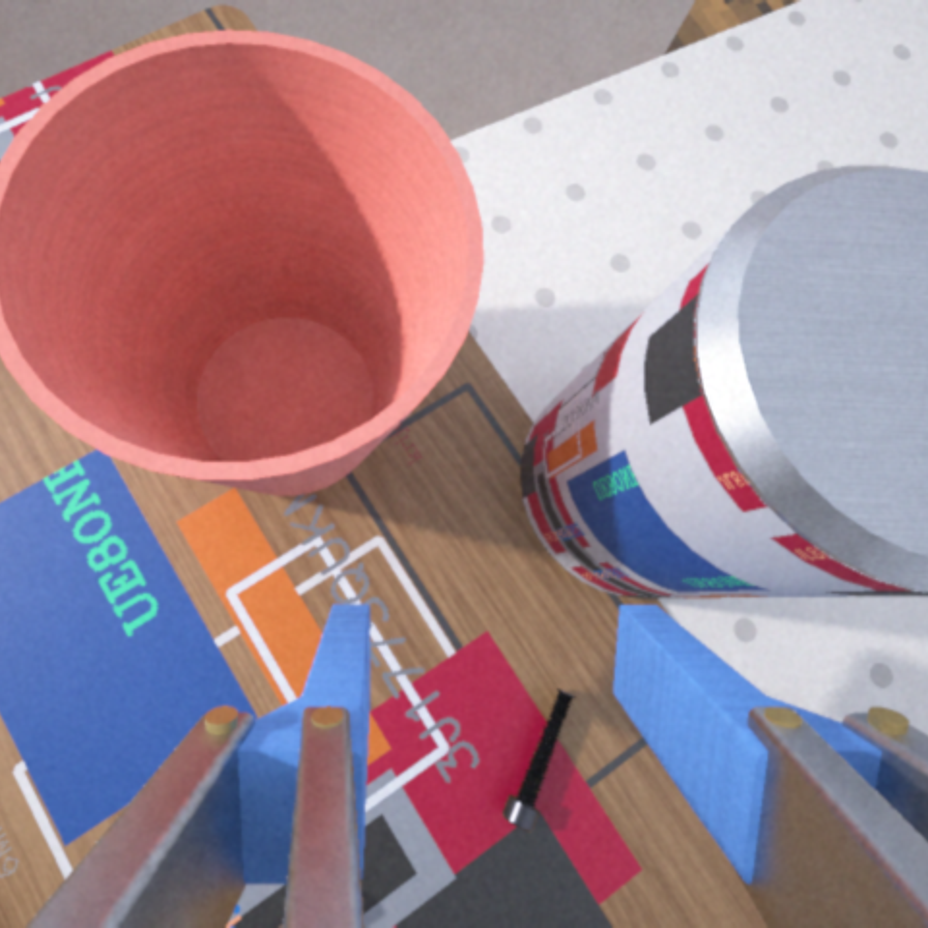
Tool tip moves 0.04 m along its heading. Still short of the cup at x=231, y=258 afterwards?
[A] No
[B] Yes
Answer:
B
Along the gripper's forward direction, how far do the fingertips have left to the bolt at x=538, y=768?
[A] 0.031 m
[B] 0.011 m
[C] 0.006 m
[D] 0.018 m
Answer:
A
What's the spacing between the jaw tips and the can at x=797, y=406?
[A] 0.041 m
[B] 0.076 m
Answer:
B
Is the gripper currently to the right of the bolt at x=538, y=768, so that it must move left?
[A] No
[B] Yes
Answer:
A
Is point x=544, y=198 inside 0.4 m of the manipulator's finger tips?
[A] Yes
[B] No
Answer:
A
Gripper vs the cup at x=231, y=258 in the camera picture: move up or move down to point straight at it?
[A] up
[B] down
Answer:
A
